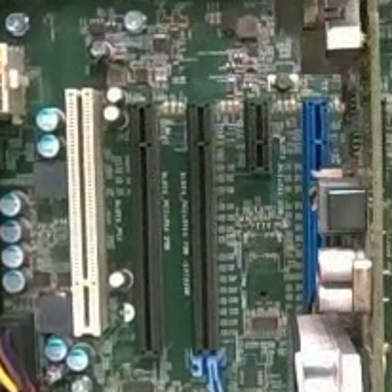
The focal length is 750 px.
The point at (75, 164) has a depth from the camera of 10.4 in.
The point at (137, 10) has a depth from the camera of 10.8 in.
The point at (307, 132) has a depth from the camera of 10.4 in.
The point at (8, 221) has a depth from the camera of 10.8 in.
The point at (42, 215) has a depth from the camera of 11.0 in.
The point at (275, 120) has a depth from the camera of 10.7 in.
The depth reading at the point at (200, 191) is 10.7 in.
